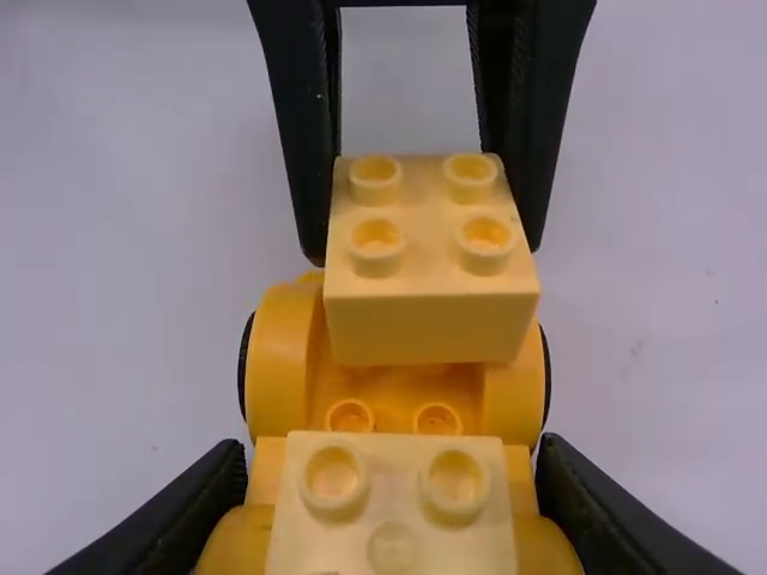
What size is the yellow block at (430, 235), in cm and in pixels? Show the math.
Physical size ≈ 3.8 cm
Endpoints: (429, 155), (432, 363)
Size in the image = √((432 - 429)² + (363 - 155)²) = 208 px
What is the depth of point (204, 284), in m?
0.14
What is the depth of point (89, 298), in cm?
13.2
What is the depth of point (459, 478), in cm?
6.4
